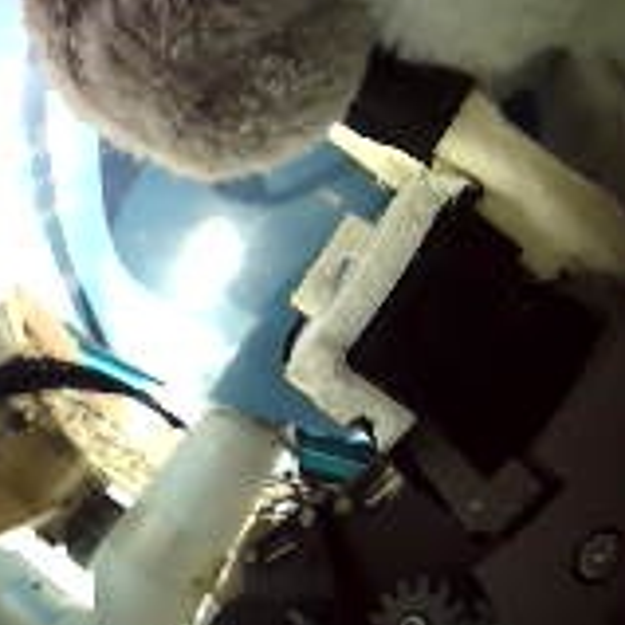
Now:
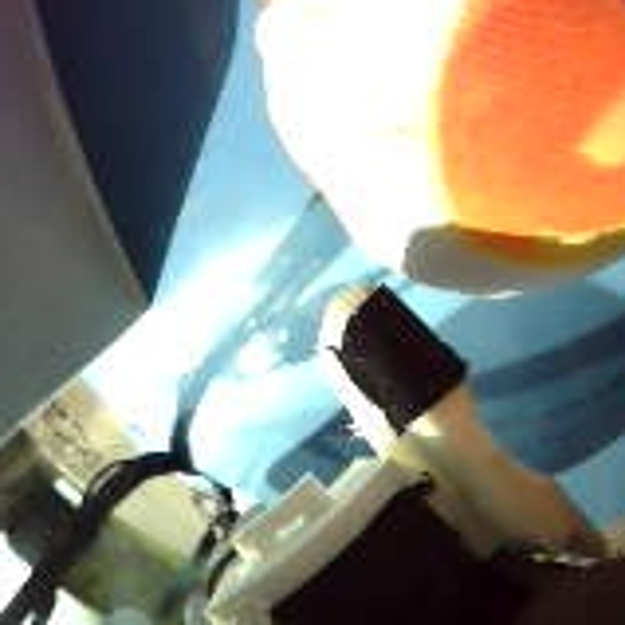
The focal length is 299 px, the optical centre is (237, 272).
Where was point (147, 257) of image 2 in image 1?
out of view
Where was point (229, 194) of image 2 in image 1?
out of view
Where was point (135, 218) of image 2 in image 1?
out of view
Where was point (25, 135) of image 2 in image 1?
out of view
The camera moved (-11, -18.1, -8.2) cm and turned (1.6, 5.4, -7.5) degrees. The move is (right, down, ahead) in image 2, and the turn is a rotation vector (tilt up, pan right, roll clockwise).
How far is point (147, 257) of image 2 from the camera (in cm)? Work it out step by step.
Same point in image 1: out of view, so can't triangulate
Depth by eye: about 17.5 cm
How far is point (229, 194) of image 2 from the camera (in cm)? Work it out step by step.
Same point in image 1: out of view, so can't triangulate
Depth by eye: about 12.8 cm
